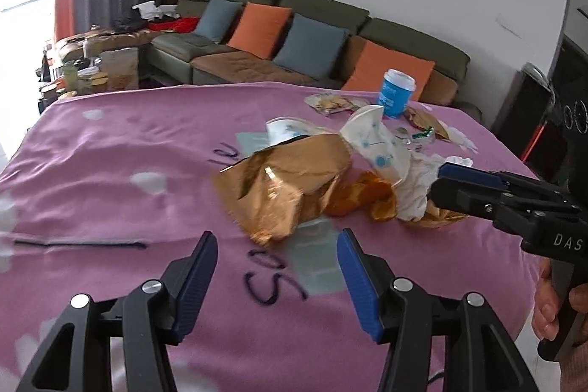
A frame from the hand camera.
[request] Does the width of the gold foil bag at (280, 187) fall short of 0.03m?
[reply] No.
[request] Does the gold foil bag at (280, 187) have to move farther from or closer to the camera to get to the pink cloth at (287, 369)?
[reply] closer
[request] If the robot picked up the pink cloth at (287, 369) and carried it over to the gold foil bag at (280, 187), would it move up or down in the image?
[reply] up
